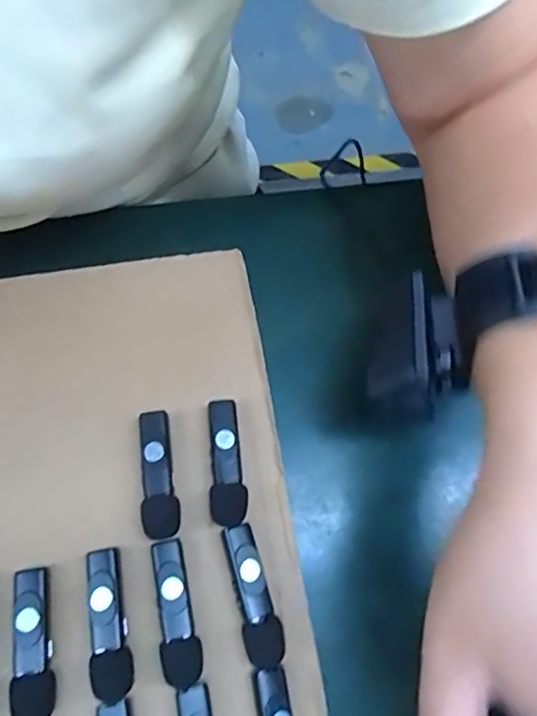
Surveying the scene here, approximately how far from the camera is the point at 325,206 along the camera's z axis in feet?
1.171

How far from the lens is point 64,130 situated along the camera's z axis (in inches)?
8.83

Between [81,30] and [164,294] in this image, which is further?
[164,294]

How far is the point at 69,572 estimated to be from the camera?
273mm

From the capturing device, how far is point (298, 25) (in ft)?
4.208

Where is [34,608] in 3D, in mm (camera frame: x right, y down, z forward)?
(-110, 117, 253)

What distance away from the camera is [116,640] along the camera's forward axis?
25.2 centimetres

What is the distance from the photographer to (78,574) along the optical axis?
0.899 ft

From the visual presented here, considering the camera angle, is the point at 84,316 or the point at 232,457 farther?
the point at 84,316

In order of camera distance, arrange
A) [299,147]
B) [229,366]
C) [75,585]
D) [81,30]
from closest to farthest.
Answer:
[81,30] → [75,585] → [229,366] → [299,147]

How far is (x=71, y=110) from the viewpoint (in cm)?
21.6

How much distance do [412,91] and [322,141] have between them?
3.592ft

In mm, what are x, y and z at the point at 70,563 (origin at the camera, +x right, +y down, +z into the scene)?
(-101, 105, 275)

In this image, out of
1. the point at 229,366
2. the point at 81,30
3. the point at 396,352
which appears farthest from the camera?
the point at 229,366

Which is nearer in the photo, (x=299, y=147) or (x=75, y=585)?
(x=75, y=585)

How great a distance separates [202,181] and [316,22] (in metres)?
1.088

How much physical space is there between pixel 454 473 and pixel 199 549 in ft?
0.492

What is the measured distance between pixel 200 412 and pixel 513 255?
0.586 ft

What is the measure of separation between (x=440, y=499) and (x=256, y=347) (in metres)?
0.139

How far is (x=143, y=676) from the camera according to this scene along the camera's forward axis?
0.258 metres

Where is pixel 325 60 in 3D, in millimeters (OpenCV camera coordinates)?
(138, -723, 1309)

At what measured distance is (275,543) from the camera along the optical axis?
28.5cm

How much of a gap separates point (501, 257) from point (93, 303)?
0.224 meters
